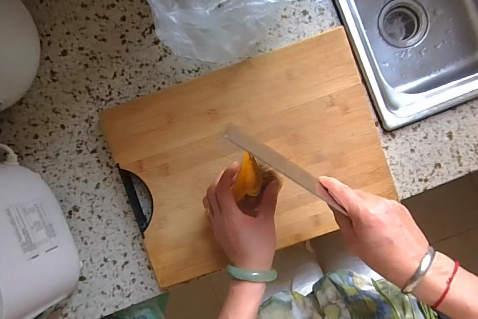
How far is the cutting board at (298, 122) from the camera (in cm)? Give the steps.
Opposite edges: (117, 164), (360, 79)
Actual size ≈ 40.4 cm
Size in the image = √((360 − 117)² + (164 − 79)²) = 257 px
Focal length ≈ 300 px
Depth = focal length × actual size ÷ size in the image = 300 × 40.4 ÷ 257 = 47.2 cm
